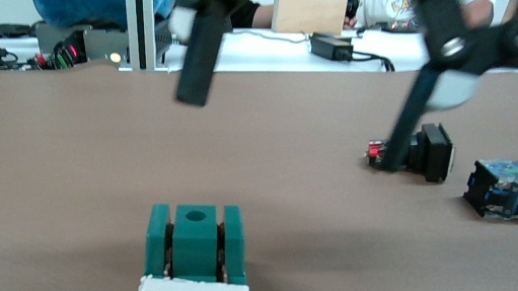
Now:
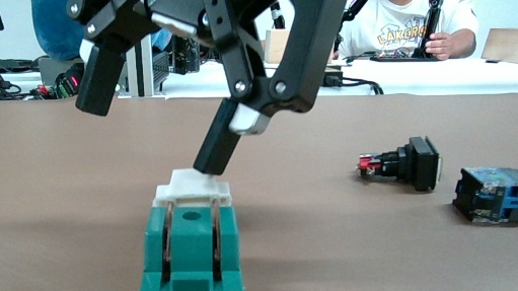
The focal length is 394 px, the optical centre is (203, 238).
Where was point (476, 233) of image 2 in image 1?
[487, 230]
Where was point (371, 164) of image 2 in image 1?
[381, 152]
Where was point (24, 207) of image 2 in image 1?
[21, 191]
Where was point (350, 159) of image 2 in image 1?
[359, 144]
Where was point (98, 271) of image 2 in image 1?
[97, 265]
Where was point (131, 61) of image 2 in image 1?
[132, 29]
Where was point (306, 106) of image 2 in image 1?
moved
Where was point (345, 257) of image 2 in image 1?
[351, 254]
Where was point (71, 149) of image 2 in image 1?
[70, 127]
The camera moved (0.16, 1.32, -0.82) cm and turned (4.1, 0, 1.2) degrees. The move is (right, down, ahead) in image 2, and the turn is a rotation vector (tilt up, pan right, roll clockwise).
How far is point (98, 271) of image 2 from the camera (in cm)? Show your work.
Same point in image 1: (97, 265)
Lens distortion: small
Corrected for the turn = (97, 265) rotated by (-4.1, 0, -1.2) degrees = (97, 296)
Shift in y = 296 - 271 = 25 px
Pixels from centre = 296 - 238 = 58 px
Depth = (focal length * move down - pixels from centre * move ahead) / shift = (394 * 1.32 - 58 * (-0.82)) / 25 = (520.08 - (-47.56)) / 25 = 567.64 / 25 = 22.7 cm
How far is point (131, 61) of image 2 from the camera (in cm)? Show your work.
Same point in image 1: (132, 29)
Lens distortion: small
Corrected for the turn = (132, 29) rotated by (-4.1, 0, -1.2) degrees = (130, 65)
Shift in y = 65 - 61 = 4 px, too small to triangulate
Estimated depth: about 67.4 cm
